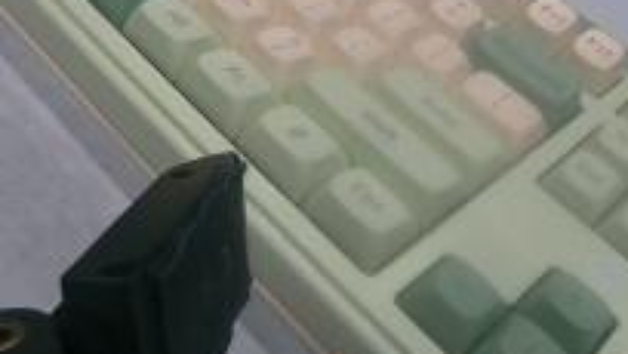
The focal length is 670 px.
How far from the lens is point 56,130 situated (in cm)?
18.3

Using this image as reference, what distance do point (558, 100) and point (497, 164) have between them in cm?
3.2

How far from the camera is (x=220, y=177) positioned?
0.311 ft

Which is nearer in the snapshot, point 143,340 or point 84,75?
point 143,340

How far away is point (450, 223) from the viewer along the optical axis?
0.523ft

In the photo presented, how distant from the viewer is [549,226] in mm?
164

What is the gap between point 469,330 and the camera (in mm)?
136

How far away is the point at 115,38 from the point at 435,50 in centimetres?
8.7

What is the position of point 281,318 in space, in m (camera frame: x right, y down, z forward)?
(-0.007, 0.033, 0.157)

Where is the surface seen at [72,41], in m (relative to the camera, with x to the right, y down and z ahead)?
(-0.061, -0.035, 0.181)

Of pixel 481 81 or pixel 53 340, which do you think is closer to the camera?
pixel 53 340

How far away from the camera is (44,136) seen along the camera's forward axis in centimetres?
18.1

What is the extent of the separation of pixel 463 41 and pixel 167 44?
8.6cm

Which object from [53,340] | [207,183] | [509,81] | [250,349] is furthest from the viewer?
[509,81]

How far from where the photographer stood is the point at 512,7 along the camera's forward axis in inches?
8.35

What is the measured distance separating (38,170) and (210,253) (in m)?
0.102

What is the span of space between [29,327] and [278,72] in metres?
0.115

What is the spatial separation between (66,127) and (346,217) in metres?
0.082

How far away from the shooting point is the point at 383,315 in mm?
141

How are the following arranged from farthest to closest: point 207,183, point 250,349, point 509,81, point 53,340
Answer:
point 509,81, point 250,349, point 207,183, point 53,340

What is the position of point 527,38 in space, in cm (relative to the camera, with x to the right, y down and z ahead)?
(6.9, -4.5, 20.9)

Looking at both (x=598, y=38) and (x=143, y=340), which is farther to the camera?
(x=598, y=38)

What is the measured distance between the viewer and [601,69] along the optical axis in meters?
0.196
